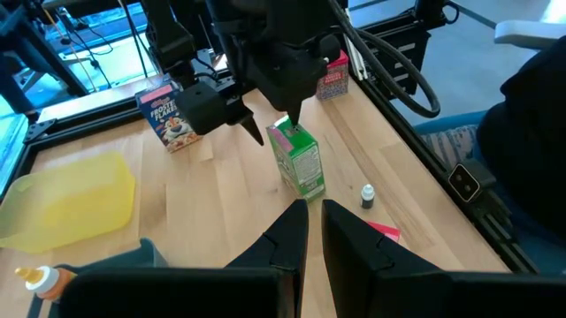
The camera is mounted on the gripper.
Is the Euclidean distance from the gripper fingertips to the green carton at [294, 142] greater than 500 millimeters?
no
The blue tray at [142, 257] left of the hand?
yes
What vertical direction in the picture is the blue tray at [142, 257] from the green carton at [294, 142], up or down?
down
